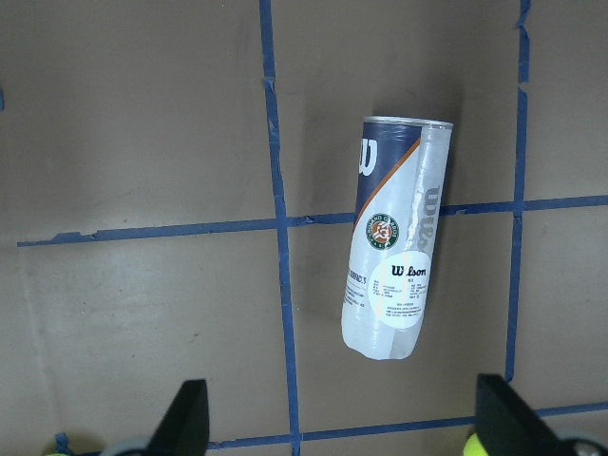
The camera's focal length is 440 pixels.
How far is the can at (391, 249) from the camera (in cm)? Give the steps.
Physical size ≈ 20.7 cm
Endpoints: (377, 358), (408, 119)
Size in the image = √((408 - 377)² + (358 - 119)²) = 241 px
Distance = focal length · physical size / size in the image = 440 · 20.7 / 241 = 37.8 cm
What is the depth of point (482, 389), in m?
0.140
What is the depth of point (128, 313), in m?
0.436
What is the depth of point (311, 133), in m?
0.413
